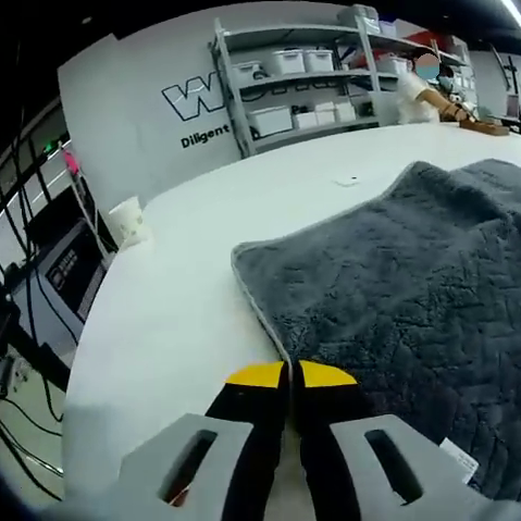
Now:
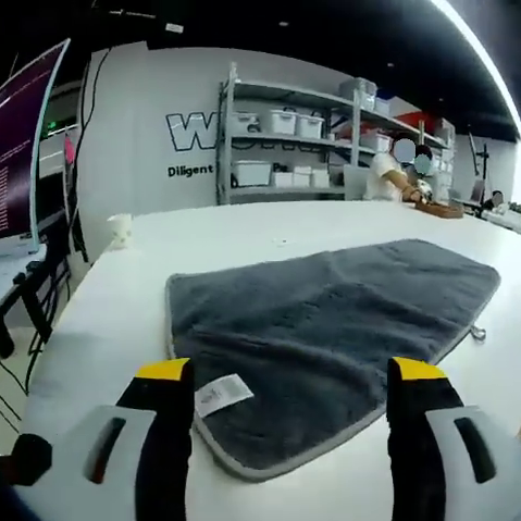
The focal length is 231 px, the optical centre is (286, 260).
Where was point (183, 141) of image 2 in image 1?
[188, 110]
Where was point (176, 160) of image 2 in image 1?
[187, 130]
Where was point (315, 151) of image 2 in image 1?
[332, 86]
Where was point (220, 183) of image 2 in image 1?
[240, 139]
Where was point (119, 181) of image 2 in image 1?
[132, 169]
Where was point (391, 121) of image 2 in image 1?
[401, 42]
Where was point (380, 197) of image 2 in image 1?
[417, 120]
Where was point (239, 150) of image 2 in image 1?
[251, 102]
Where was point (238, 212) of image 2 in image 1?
[274, 159]
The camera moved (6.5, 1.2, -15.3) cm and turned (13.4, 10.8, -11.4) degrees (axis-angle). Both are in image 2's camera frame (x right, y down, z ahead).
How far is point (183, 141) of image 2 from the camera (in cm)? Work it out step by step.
In image 1: (188, 110)
Lens distortion: too large to triangulate
Depth by eye ≈ 217.5 cm
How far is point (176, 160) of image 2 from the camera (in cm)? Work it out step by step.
In image 1: (187, 130)
Lens distortion: too large to triangulate
Depth by eye ≈ 222.3 cm
